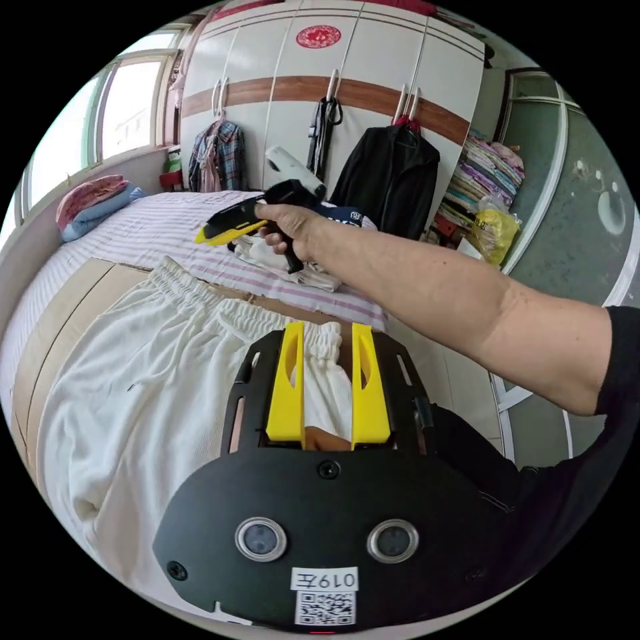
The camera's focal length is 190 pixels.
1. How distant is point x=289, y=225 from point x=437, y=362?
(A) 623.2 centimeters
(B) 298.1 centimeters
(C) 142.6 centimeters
C
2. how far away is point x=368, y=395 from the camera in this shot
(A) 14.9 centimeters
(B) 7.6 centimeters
B
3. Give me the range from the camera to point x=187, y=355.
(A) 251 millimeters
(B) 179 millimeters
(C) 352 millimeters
A
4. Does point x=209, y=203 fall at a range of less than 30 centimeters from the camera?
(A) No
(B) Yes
A
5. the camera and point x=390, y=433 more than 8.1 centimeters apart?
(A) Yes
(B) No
B
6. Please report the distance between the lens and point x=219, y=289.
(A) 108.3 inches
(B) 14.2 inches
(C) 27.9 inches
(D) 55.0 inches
B
